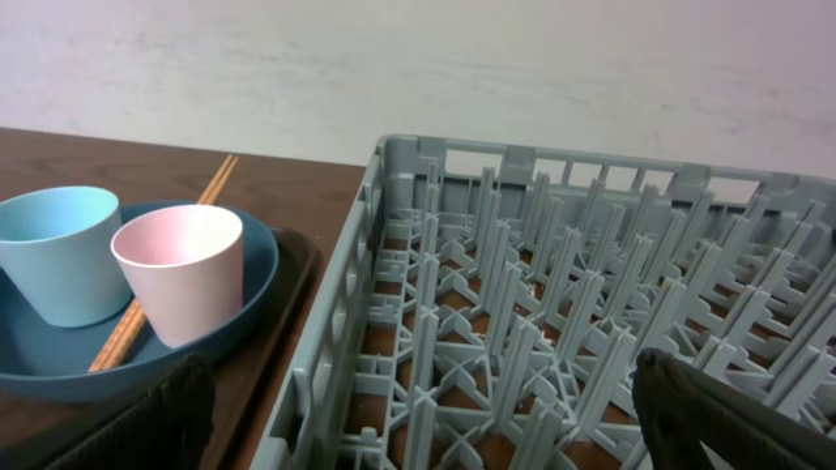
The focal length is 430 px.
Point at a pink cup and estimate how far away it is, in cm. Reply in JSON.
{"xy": [178, 247], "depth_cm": 30.6}
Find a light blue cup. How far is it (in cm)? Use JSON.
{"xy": [59, 221], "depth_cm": 31.1}
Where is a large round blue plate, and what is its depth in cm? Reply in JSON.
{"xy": [47, 353], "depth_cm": 28.5}
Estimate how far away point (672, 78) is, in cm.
53.2
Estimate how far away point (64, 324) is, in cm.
30.2
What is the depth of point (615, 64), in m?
0.53
